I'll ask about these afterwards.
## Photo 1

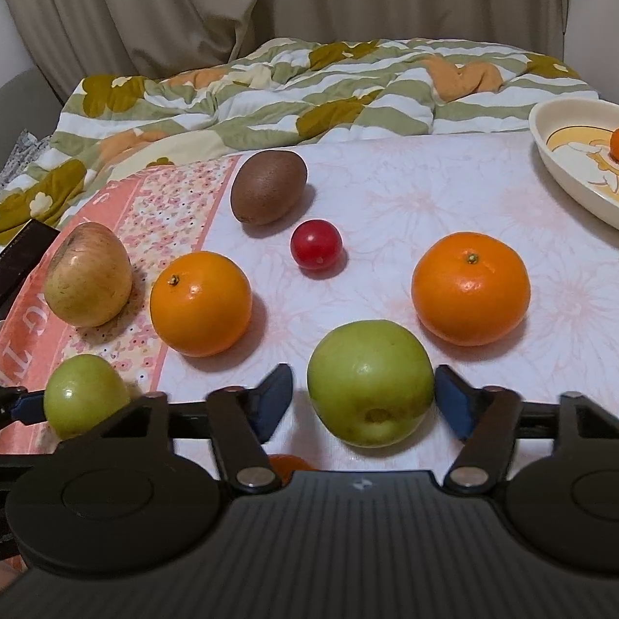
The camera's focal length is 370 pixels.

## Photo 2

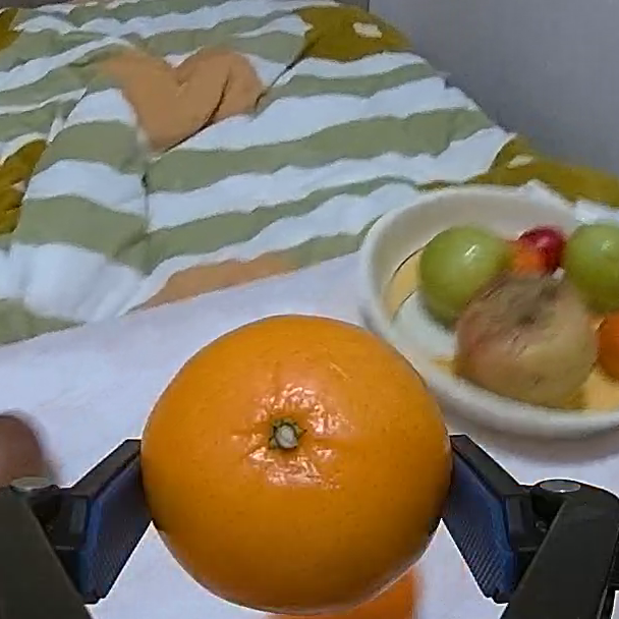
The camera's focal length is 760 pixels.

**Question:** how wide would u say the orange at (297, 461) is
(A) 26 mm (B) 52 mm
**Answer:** (B) 52 mm

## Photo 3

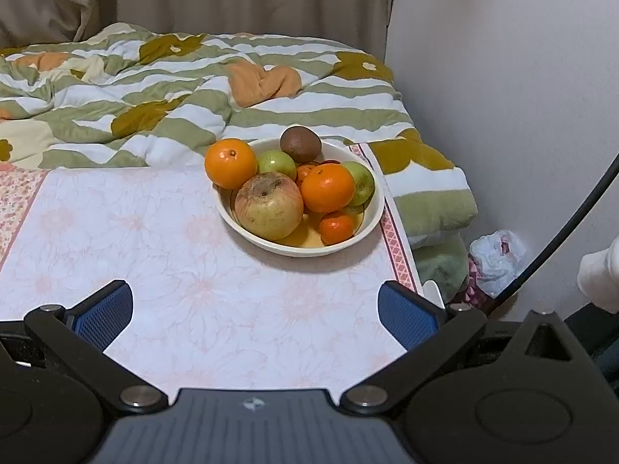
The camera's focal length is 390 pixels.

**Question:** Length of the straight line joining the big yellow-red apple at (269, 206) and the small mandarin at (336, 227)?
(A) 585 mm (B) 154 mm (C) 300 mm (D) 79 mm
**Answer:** (D) 79 mm

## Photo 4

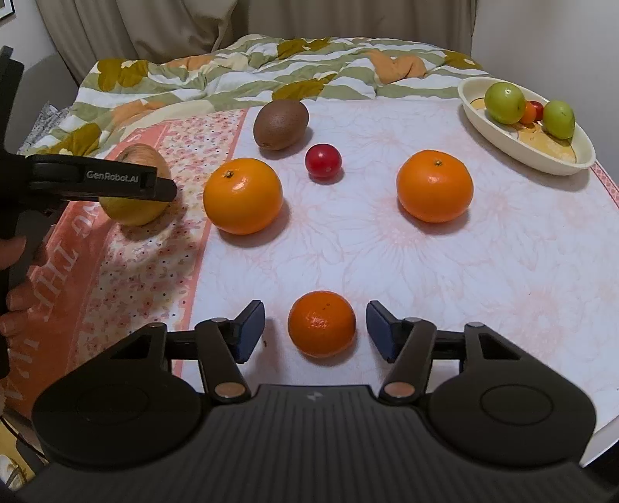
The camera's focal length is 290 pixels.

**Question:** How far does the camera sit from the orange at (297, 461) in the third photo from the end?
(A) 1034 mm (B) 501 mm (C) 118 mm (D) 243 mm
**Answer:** (C) 118 mm

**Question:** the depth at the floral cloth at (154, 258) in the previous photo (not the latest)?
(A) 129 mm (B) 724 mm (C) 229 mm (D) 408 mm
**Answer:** (D) 408 mm

